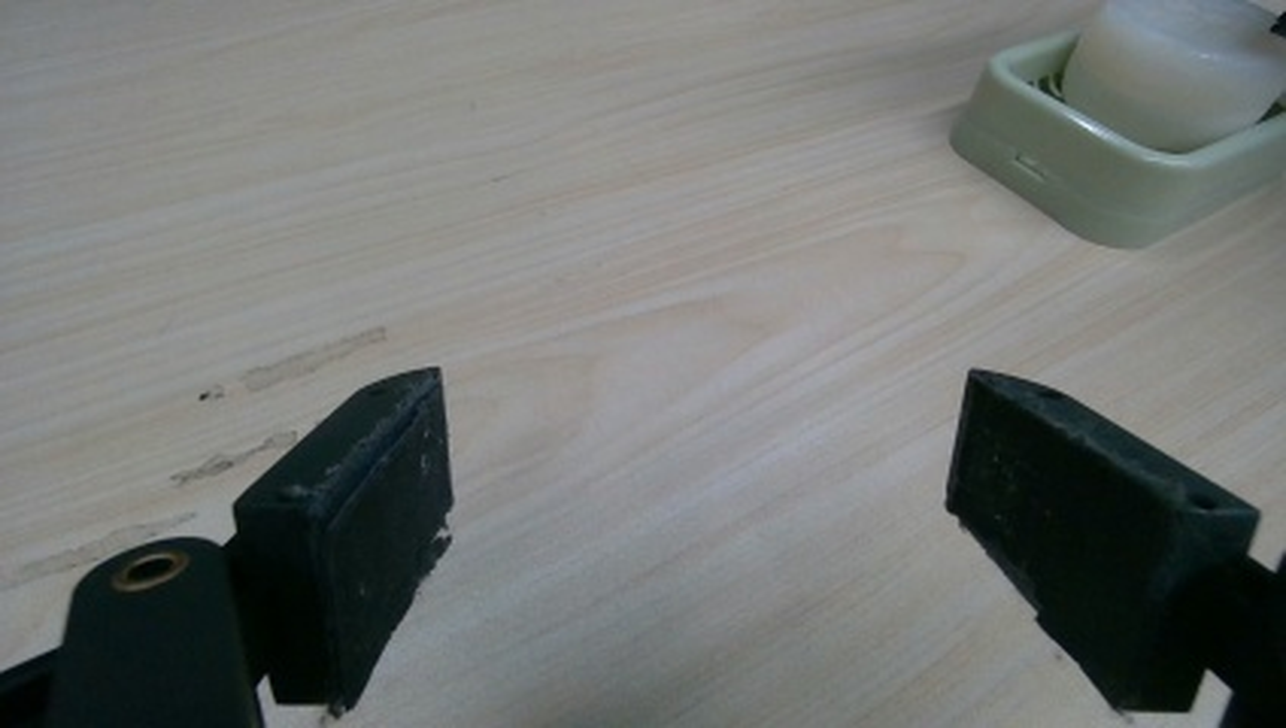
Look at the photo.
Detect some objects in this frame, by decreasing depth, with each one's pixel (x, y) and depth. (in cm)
- green soap dish: [1102, 186]; 22.1 cm
- white soap bar: [1157, 74]; 21.8 cm

